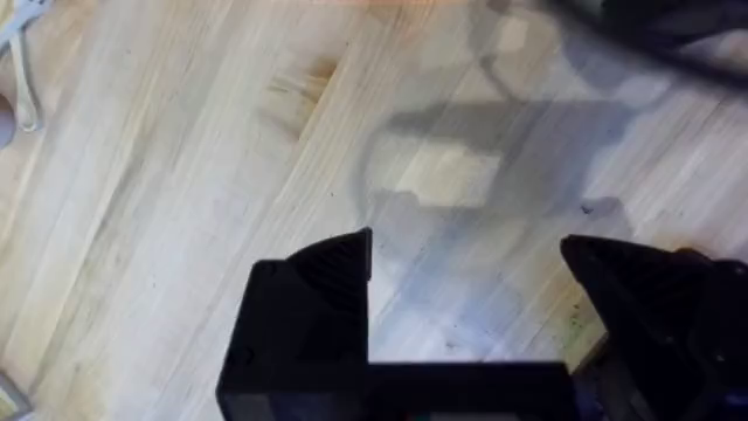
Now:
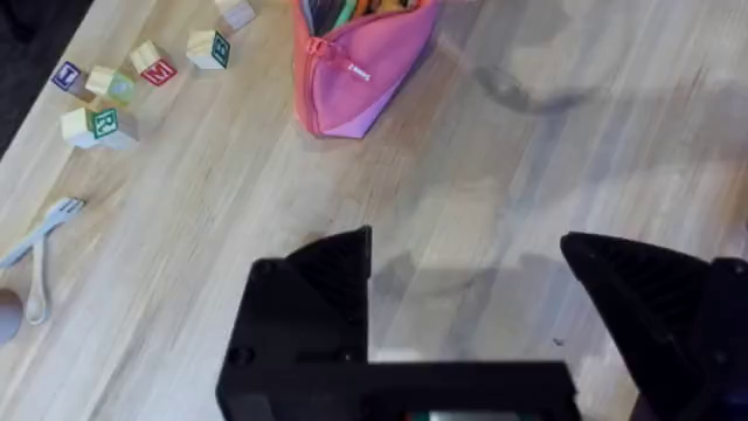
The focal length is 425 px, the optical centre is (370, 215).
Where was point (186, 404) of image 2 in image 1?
[190, 226]
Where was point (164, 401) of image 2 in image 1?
[168, 222]
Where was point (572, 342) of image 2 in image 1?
[601, 211]
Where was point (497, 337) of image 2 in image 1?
[519, 197]
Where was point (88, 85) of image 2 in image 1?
out of view
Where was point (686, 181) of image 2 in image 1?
out of view
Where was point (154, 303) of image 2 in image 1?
[151, 121]
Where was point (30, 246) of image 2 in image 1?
[8, 41]
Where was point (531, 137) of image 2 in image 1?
out of view
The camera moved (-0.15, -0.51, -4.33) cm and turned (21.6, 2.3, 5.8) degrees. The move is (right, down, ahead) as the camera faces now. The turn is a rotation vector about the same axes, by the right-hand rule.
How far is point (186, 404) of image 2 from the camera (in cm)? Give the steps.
Match in image 1: (190, 226)
Lens distortion: small
Corrected for the turn = (190, 226) rotated by (-21.6, -2.3, -5.8) degrees = (162, 420)
Parallax in x = 162 - 186 = -24 px
Pixels from centre = 162 - 370 = -208 px
Depth = (focal length * move right - pixels from centre * move ahead) / parallax = (425 * (-0.15) - (-208) * (-4.33)) / (-24) = (-63.75 - 900.64) / (-24) = -964.39 / (-24) = 40.2 cm
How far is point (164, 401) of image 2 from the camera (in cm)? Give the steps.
Match in image 1: (168, 222)
Lens distortion: small
Corrected for the turn = (168, 222) rotated by (-21.6, -2.3, -5.8) degrees = (137, 418)
Parallax in x = 137 - 164 = -27 px
Pixels from centre = 137 - 370 = -233 px
Depth = (focal length * move right - pixels from centre * move ahead) / parallax = (425 * (-0.15) - (-233) * (-4.33)) / (-27) = (-63.75 - 1008.89) / (-27) = -1072.64 / (-27) = 39.7 cm
